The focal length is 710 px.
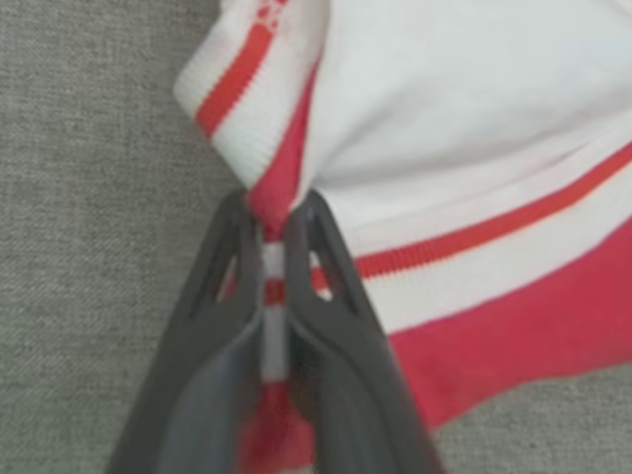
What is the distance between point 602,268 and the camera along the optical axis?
181 millimetres

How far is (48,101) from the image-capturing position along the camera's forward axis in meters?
0.146

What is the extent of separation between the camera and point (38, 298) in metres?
0.138

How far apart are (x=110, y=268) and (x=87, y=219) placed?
11 mm

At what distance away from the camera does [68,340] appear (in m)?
0.139

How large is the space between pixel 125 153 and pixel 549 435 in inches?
4.58

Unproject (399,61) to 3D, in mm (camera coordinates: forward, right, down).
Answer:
(115, 14, -29)

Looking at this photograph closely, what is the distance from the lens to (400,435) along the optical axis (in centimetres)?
6.9

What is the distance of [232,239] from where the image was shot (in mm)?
95

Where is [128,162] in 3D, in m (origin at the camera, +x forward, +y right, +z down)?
(0.149, -0.041, -0.016)

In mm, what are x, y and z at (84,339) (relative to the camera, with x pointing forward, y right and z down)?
(140, -46, 20)

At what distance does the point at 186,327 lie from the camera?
79mm

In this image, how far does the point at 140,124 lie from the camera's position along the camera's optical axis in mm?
151

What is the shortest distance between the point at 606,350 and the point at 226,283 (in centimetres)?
11.9

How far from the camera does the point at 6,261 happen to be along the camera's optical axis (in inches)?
5.39
